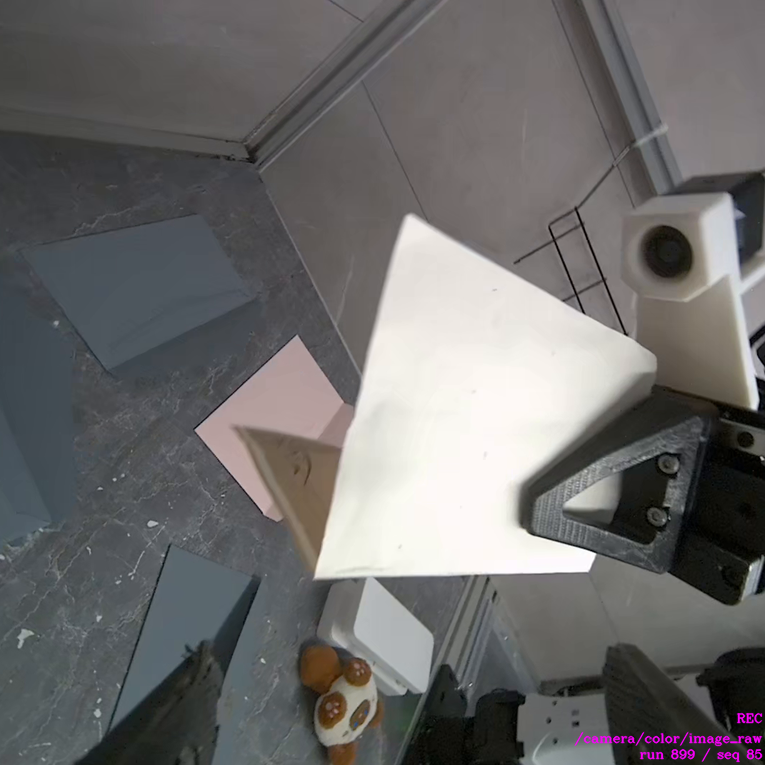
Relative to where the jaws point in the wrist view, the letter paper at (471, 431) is 2cm up.
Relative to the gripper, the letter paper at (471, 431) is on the right.
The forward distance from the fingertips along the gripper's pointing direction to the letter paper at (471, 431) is 6cm.
